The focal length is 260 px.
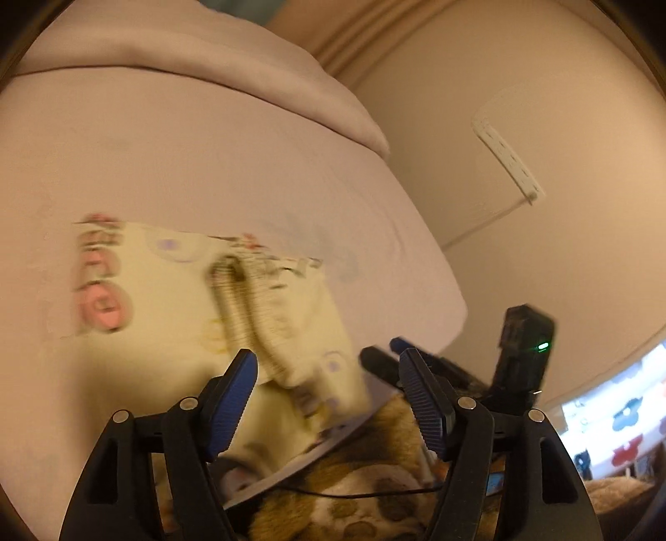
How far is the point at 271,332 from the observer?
0.772 feet

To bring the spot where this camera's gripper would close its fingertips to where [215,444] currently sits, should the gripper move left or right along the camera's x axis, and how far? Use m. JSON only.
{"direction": "left", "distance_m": 0.035}

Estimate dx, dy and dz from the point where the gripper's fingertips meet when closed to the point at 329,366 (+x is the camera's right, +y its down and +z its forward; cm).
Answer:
(-0.3, 5.1, 13.3)

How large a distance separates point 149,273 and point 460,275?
1.095m

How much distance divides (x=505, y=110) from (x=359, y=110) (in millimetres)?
688

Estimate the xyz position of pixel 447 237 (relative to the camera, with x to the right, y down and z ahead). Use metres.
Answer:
(0.504, -0.209, 1.034)

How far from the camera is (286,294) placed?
0.273 m

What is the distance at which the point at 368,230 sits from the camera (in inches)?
19.01

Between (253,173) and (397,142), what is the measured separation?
1.071 metres

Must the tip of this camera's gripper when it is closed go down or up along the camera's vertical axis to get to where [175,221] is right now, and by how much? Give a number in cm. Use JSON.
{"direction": "up", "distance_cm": 9.9}

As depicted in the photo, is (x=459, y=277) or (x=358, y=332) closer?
(x=358, y=332)

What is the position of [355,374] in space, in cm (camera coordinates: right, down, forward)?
(2.6, 10.2, 28.2)

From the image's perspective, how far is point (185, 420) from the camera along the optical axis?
62 millimetres

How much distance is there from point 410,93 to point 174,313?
4.723ft

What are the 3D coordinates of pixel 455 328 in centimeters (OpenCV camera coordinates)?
(29.3, 10.2, 56.0)

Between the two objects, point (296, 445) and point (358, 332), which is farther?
point (358, 332)

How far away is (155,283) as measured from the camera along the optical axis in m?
0.178

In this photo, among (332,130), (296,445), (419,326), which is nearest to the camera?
(296,445)

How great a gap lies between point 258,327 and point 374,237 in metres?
0.323

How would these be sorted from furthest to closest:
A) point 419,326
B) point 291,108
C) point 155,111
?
point 291,108 → point 419,326 → point 155,111

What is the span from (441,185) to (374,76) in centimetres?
84.1

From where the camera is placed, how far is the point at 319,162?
0.504 metres

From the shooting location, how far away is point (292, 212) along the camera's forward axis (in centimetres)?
35.4

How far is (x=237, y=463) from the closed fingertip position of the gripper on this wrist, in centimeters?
12.7

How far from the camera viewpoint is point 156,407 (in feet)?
0.449

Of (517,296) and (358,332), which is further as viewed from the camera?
(517,296)

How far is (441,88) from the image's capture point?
914 mm
